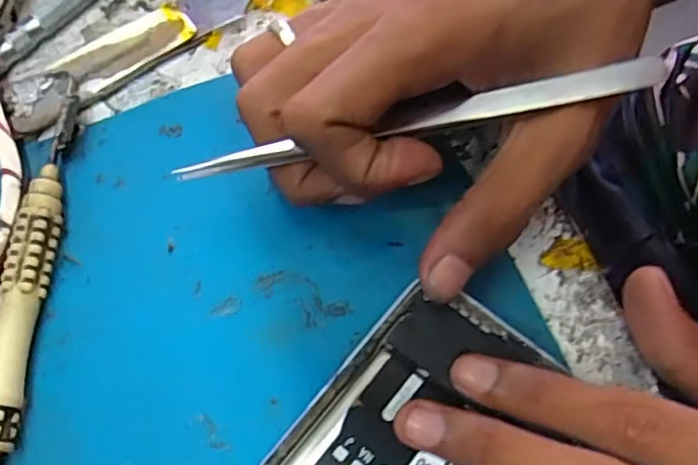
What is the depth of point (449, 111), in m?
0.161
